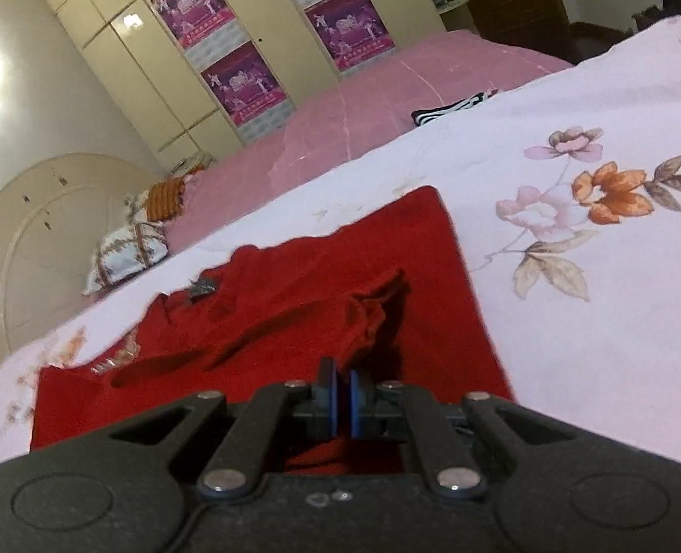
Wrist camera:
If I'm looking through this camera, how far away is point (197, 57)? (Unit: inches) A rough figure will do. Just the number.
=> 85
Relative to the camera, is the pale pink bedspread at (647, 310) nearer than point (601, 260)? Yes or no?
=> Yes
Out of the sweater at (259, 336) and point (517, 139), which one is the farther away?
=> point (517, 139)
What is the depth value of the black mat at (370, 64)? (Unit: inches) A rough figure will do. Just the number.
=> No black mat in this image
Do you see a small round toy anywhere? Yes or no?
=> No
